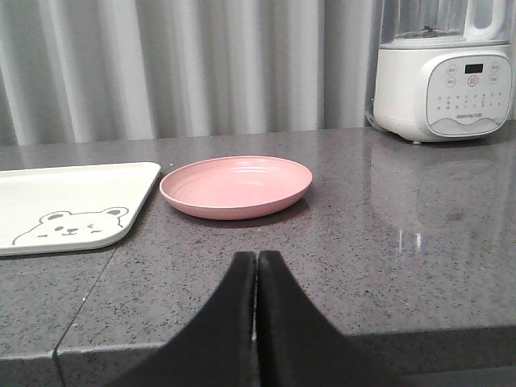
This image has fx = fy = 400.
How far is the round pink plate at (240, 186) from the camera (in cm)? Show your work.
Physical span ≈ 18.3 cm
Edge pixels: (160, 191), (309, 183)
Span in the image = √((309 − 160)² + (191 − 183)²) = 149 px
Depth = focal length × physical span / span in the image = 400 × 18.3 / 149 = 49.1 cm
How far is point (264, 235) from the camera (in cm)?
42.4
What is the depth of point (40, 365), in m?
0.28
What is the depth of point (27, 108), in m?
0.86
